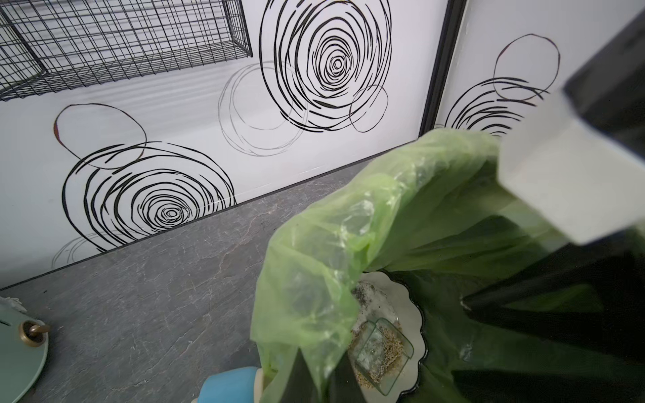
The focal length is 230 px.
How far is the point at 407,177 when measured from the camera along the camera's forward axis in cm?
9.0

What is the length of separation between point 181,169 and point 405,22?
1.967ft

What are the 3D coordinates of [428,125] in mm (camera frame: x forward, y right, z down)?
(712, 342, -232)

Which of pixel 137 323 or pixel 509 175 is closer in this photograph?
pixel 509 175

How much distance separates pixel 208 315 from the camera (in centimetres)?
36.9

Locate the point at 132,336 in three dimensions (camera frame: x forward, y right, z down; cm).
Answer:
(35.5, -29.7, 19.6)

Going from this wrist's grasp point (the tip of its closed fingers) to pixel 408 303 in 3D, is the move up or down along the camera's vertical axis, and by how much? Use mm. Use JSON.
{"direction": "down", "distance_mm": 65}

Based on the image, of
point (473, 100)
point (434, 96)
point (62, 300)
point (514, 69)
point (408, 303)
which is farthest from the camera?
point (434, 96)

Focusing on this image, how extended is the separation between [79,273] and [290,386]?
623mm

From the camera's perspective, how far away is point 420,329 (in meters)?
0.265

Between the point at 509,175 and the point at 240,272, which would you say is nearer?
the point at 509,175

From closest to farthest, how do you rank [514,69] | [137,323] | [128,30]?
[128,30] → [137,323] → [514,69]

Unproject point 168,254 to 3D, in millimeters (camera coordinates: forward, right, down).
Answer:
(467, -315, 99)

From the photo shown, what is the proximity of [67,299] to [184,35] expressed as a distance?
0.487 metres

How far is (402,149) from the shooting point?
4.05 inches

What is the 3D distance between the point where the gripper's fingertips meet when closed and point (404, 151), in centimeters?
8.2

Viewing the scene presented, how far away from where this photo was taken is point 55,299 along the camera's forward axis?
1.357 feet

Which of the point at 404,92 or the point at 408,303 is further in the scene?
the point at 404,92

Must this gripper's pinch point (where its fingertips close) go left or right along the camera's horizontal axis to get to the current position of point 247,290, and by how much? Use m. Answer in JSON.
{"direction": "left", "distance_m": 0.128}

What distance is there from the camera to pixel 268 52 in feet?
1.463

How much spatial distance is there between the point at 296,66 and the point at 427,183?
1.564 feet

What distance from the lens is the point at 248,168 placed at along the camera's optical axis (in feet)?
1.838

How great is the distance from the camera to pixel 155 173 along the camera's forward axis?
0.476 metres

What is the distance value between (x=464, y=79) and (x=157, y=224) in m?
0.840

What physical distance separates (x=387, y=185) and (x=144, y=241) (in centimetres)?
59.2

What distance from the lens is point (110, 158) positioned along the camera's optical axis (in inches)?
16.85

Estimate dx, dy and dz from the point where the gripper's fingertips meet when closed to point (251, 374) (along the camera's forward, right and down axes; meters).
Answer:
(0.144, -0.073, 0.120)
